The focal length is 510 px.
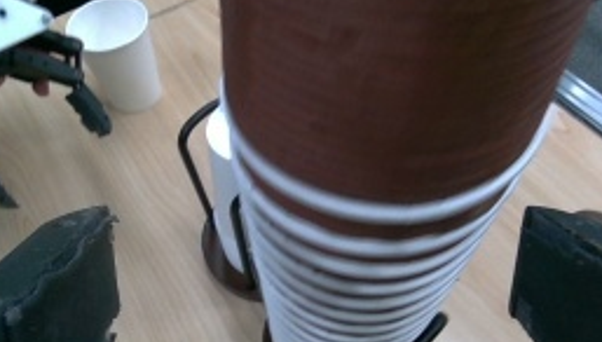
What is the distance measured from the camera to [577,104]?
1.669ft

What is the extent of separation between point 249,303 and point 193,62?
28.6 cm

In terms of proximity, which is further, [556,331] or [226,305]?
[226,305]

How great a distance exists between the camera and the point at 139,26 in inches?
19.09

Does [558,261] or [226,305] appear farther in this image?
[226,305]

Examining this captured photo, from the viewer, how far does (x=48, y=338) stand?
68 mm

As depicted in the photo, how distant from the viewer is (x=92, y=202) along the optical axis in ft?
1.472

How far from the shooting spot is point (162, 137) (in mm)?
492

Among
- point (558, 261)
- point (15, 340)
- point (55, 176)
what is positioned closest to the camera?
point (15, 340)

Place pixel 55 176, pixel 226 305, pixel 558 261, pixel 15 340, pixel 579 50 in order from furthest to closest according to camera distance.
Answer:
pixel 579 50 → pixel 55 176 → pixel 226 305 → pixel 558 261 → pixel 15 340

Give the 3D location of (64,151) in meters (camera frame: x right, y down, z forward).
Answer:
(-0.231, -0.019, 0.485)

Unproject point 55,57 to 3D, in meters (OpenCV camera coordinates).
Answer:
(-0.176, -0.081, 0.359)

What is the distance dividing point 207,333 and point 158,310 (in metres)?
0.045

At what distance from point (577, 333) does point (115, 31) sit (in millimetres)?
498

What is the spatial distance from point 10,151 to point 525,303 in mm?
515

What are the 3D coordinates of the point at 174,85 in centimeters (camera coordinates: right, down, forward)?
(-13.3, -8.9, 53.4)

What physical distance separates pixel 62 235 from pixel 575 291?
0.083m

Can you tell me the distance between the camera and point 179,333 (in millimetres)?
375

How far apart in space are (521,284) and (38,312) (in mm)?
80

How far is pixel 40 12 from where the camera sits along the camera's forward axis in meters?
0.298

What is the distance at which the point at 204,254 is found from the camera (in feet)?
1.337

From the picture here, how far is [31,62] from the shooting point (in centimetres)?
34.6

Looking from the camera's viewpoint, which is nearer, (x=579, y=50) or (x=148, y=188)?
(x=148, y=188)
